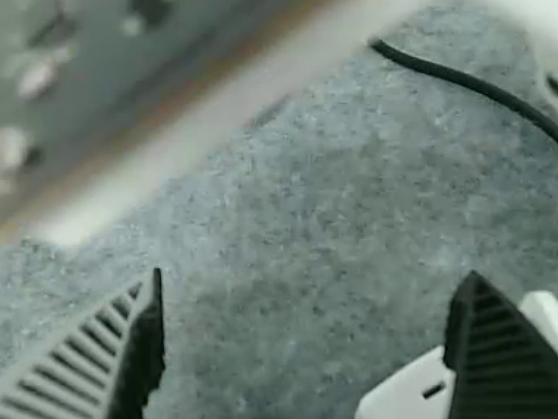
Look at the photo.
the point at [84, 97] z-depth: 1.8in
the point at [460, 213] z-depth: 8.8in
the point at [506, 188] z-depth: 9.0in
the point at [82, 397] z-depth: 3.5in
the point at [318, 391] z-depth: 7.5in
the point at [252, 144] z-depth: 9.7in
